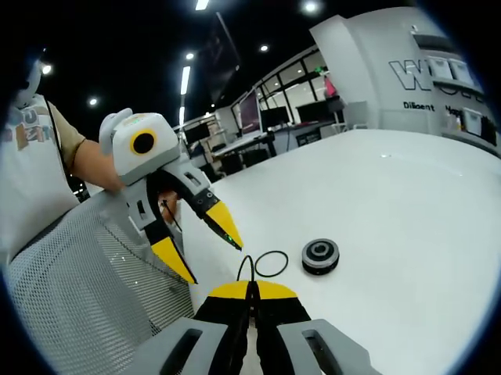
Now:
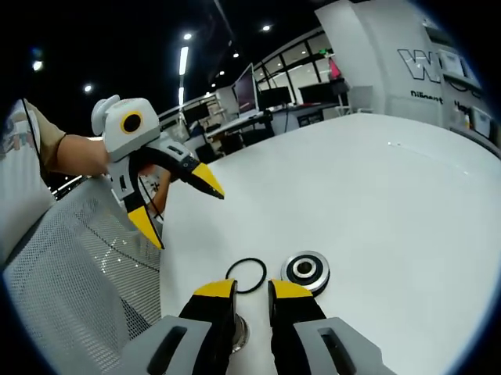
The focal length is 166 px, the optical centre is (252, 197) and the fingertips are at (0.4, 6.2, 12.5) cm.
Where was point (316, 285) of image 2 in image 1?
[328, 262]
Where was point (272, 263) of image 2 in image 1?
[291, 252]
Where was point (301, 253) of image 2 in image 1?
[316, 240]
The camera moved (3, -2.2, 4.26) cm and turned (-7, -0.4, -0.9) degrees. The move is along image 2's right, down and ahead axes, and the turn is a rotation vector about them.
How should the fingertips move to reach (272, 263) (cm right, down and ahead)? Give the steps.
In image 1: (291, 252)
Lens distortion: small
Corrected for the turn = (291, 252) rotated by (7, 0.4, 0.9) degrees = (290, 231)
Shift in y = 231 - 263 = -32 px
Pixels from centre = 231 - 197 = 34 px
Depth = (focal length * move down - pixels from centre * move ahead) / shift = (166 * (-2.2) - 34 * 4.26) / (-32) = (-365.2 - 144.84) / (-32) = -510.04 / (-32) = 15.9 cm
Right of the camera ~ 2.0 cm
Down from the camera ~ 6.8 cm
From the fingertips = (right, down, depth) - fingertips = (2.0, 6.8, 15.9) - (0.4, 6.2, 12.5) = (1.6, 0.6, 3.4) cm
Would the fingertips close on that exact spot? no
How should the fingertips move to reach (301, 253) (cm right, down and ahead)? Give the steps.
In image 1: (316, 240)
Lens distortion: small
Corrected for the turn = (316, 240) rotated by (7, 0.4, 0.9) degrees = (315, 220)
Shift in y = 220 - 253 = -33 px
Pixels from centre = 220 - 197 = 23 px
Depth = (focal length * move down - pixels from centre * move ahead) / shift = (166 * (-2.2) - 23 * 4.26) / (-33) = (-365.2 - 97.98) / (-33) = -463.18 / (-33) = 14.0 cm
Right of the camera ~ 4.5 cm
Down from the camera ~ 5.1 cm
From the fingertips = (right, down, depth) - fingertips = (4.5, 5.1, 14.0) - (0.4, 6.2, 12.5) = (4.1, -1.1, 1.5) cm
Would the fingertips close on that exact spot? maybe
